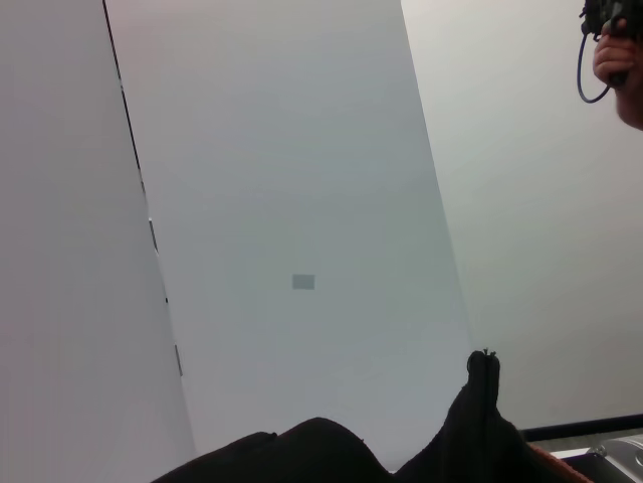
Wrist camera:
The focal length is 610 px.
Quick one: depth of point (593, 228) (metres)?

1.529 m or so.

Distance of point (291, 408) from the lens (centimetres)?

Somewhere near 85.2 cm.

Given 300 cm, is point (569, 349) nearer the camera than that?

Yes.

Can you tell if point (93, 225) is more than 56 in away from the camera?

No.

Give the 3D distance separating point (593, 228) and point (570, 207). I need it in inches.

Estimated: 3.0 in.

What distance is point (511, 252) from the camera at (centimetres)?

Its depth is about 156.2 cm.

